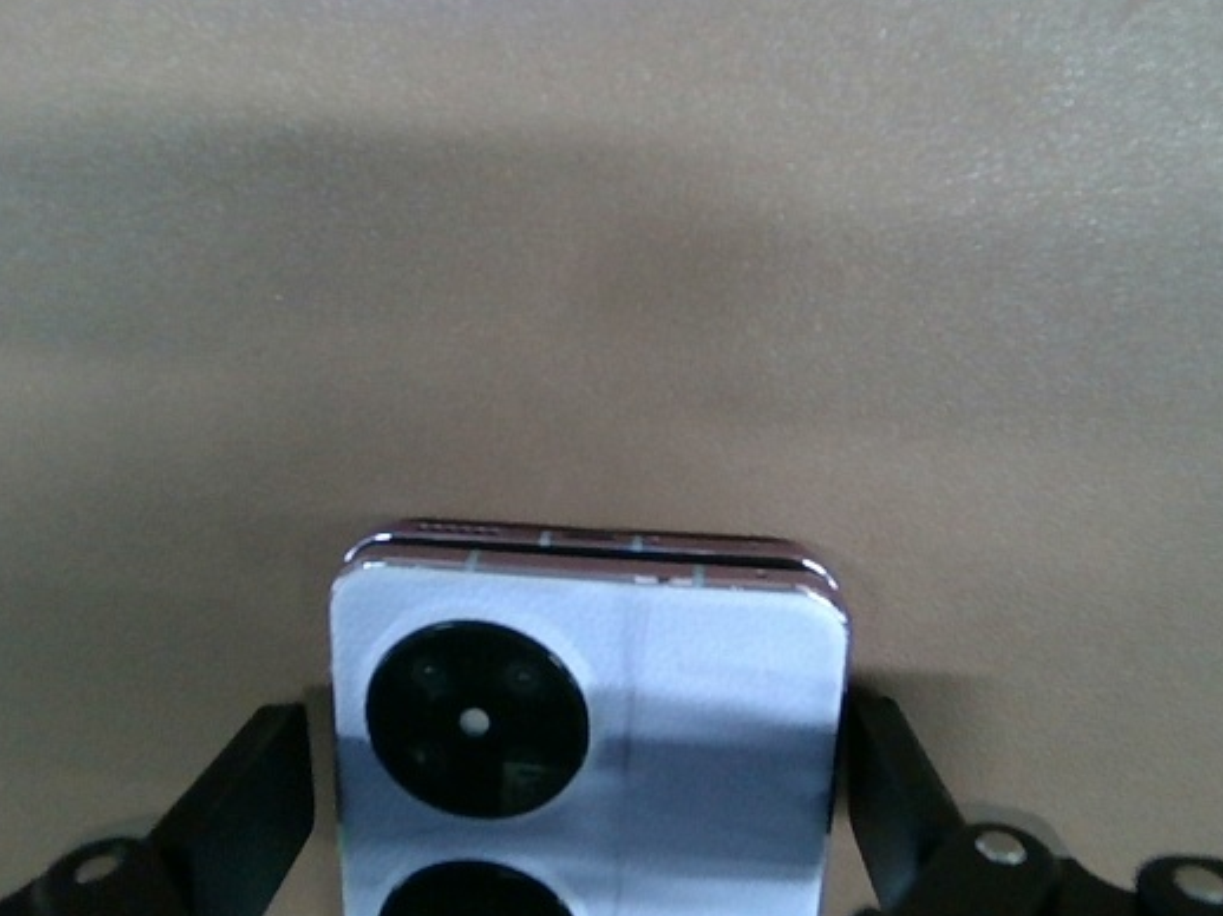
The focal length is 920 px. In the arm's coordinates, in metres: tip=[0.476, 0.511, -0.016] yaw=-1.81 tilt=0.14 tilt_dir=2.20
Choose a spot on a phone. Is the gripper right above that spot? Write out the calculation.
Phone: pixel (591, 716)
Spot straight below the gripper: (580, 716)
Offset right in the image ≈ 0.006 m
Offset up in the image ≈ 0.020 m
Image right, in the arm's axes = (cos(yaw), sin(yaw)) = (cos(-1.81), sin(-1.81)) = (-0.237, -0.972)
Image up, in the arm's axes = (-sin(yaw), cos(yaw)) = (0.972, -0.237)
Move = offset right × image right + offset up × image up = 0.006 × (-0.237, -0.972) + 0.020 × (0.972, -0.237) = (0.018, -0.011) m
Goal = tip + move = (0.476, 0.511) + (0.018, -0.011) = (0.494, 0.500) m
Distance to move = √(0.018² + (-0.011)²) = 0.021 m
Lined up (within 0.02 m)? 0.021 ≥ 0.02, so no
